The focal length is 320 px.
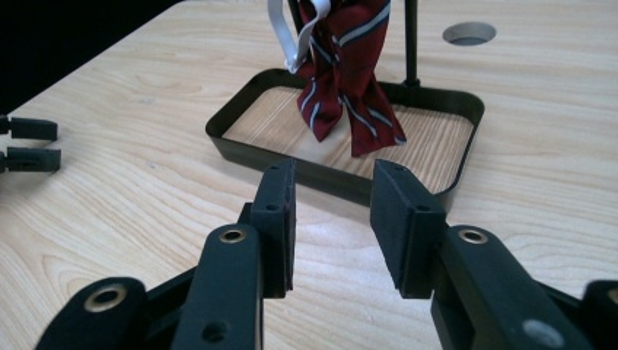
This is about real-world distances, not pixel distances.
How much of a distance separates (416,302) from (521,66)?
8.95 inches

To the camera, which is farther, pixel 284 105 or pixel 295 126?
pixel 284 105

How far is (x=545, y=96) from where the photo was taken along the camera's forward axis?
0.240m

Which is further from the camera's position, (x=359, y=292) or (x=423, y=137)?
(x=423, y=137)

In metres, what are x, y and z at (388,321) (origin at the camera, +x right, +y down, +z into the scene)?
(0.042, 0.077, 0.165)

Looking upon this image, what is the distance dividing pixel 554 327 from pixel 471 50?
31.3cm

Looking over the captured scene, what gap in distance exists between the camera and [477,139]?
0.752ft

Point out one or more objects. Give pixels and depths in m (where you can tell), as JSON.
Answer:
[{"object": "tray", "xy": [220, 123], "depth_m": 0.280}, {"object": "tie", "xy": [343, 66]}]

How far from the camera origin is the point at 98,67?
0.493m

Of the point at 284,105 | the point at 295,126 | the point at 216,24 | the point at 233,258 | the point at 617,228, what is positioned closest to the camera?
the point at 233,258

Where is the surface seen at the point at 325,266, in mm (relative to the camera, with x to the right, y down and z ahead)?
(11, 56, 193)

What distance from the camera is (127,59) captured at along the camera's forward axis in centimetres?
48.7

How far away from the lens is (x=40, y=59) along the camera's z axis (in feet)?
2.790

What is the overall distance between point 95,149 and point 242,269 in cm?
35.7

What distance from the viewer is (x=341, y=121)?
0.852 ft

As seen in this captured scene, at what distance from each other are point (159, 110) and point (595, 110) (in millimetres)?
400

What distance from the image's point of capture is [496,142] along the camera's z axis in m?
0.223

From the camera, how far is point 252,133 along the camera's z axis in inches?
10.96
